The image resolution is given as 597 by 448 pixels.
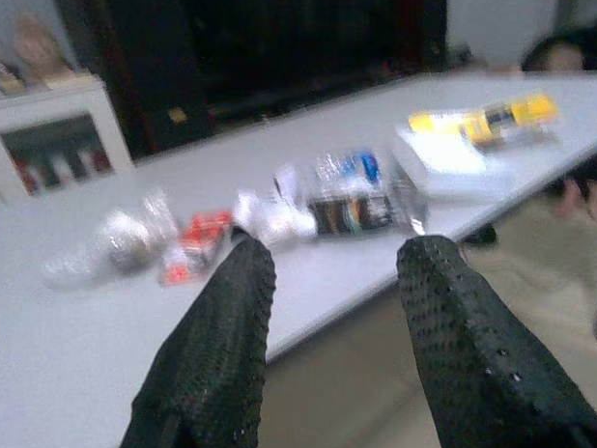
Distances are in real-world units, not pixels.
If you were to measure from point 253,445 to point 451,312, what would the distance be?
4.2 centimetres

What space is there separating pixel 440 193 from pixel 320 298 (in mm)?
207

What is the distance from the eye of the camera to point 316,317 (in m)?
0.327

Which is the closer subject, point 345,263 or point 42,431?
point 42,431

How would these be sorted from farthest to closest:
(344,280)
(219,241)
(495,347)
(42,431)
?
(219,241) → (344,280) → (42,431) → (495,347)

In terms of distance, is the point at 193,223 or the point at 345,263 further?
the point at 193,223

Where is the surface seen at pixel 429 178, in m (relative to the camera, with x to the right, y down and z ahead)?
(0.149, -0.052, 0.444)

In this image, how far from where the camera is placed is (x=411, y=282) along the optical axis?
3.59 inches

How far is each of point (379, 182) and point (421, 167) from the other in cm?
7.3

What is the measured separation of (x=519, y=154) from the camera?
56.6 cm

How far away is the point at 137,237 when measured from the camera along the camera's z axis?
1.484 ft

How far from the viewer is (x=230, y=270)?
8.1 centimetres

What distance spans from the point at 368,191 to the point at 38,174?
1117mm

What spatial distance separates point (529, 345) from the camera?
60 mm

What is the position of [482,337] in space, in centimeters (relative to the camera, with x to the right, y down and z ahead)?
(2.9, 1.8, 6.1)

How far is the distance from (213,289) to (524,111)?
0.643 m

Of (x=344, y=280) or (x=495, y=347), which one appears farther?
(x=344, y=280)

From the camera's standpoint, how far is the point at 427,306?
0.262ft

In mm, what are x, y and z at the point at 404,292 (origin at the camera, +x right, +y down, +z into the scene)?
(26, 17, 95)

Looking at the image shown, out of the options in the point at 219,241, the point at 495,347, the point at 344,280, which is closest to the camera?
the point at 495,347

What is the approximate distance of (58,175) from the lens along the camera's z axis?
1191 millimetres

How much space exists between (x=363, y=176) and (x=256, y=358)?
0.453 metres

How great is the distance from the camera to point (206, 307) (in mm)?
70
